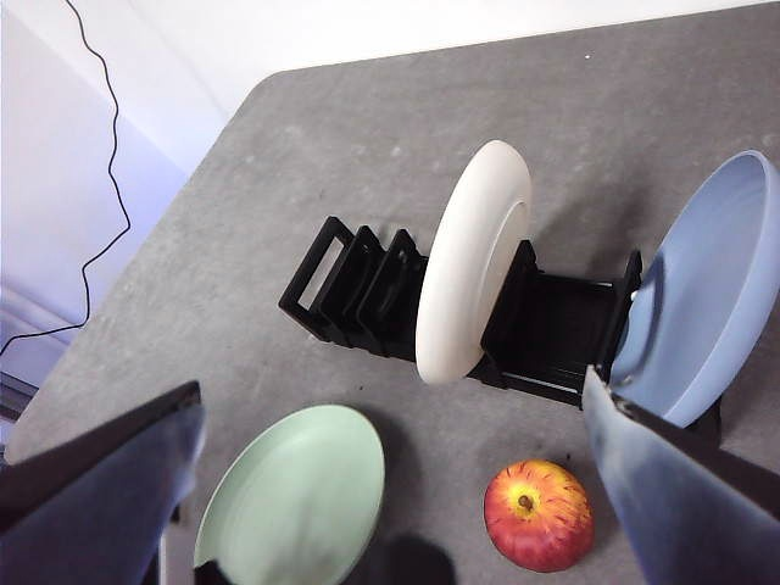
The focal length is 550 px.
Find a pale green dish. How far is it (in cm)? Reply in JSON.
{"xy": [290, 514], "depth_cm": 51.4}
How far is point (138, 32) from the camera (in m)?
1.135
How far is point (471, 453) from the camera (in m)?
0.473
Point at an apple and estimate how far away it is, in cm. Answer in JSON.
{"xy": [538, 508], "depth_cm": 37.0}
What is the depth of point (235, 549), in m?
0.502
